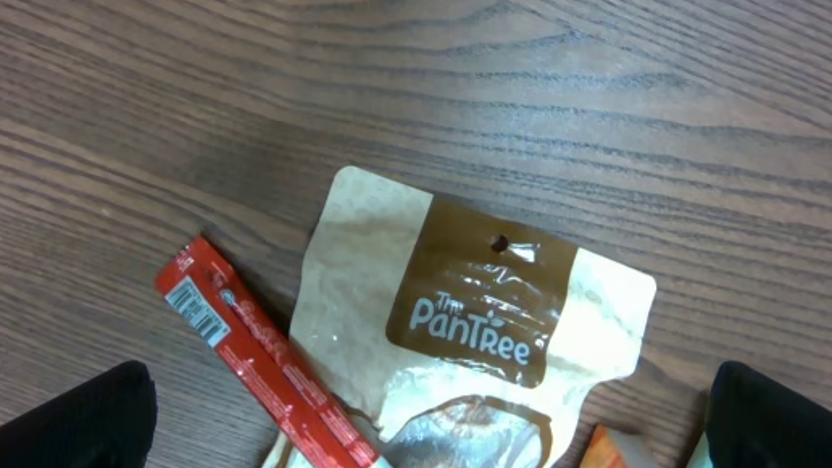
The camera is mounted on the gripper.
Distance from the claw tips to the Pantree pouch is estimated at 5 inches.
